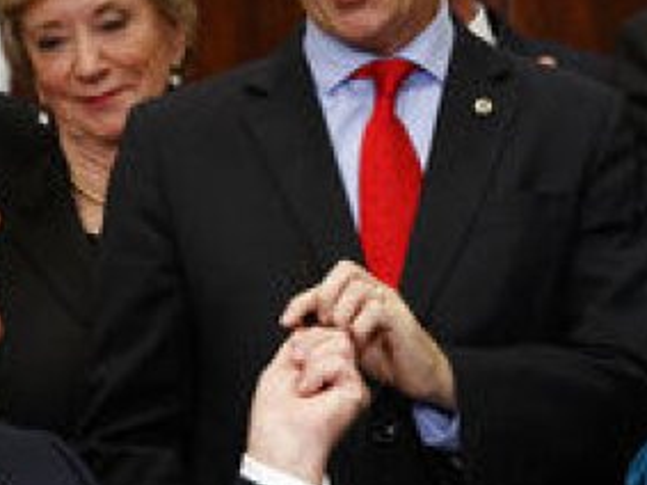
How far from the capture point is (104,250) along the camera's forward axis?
3432 mm

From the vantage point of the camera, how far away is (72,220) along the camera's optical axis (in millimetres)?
3953

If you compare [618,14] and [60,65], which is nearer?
[60,65]

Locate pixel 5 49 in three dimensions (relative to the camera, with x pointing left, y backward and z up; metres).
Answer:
(0.44, -4.20, 0.27)

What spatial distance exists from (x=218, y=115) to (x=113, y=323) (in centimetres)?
28

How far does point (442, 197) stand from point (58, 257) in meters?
0.71

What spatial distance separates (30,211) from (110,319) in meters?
0.62

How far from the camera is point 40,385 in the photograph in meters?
3.73

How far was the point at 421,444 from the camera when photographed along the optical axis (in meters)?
3.25

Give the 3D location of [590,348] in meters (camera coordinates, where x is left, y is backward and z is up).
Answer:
(-0.29, -3.30, -0.12)

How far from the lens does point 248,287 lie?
332cm

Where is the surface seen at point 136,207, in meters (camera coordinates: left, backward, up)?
(0.21, -3.42, 0.04)

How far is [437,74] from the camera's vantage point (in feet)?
11.4

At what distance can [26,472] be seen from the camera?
9.48 feet

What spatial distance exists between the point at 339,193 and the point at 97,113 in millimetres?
781

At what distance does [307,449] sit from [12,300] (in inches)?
45.6

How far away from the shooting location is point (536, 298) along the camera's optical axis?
3.34m

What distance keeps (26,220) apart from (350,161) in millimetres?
635

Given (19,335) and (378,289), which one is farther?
(19,335)

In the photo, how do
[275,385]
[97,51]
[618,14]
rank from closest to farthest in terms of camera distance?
[275,385], [97,51], [618,14]

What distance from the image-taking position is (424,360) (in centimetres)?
309

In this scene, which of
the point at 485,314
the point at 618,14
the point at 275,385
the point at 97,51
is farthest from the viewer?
the point at 618,14
